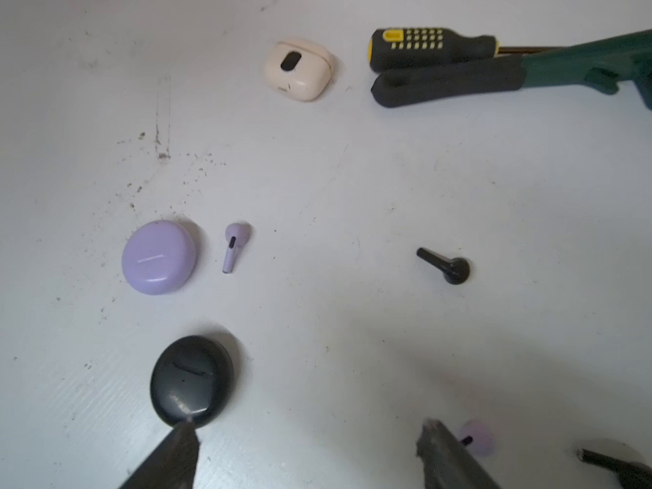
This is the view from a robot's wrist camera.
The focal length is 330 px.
viewer distance to the spot at pixel x=478, y=139 (cm): 24.6
estimated depth of the spot at pixel x=466, y=107 (cm): 25.7
the spot at pixel x=508, y=361 z-depth (cm): 19.2
the spot at pixel x=185, y=92 z-depth (cm): 28.8
viewer distance to the spot at pixel x=49, y=201 (cm): 25.9
closer to camera (the spot at pixel x=67, y=138 vs the spot at pixel x=595, y=429): spot at pixel x=595, y=429
point-to-point distance the spot at pixel x=185, y=92–the spot at pixel x=49, y=201 (cm): 14.1
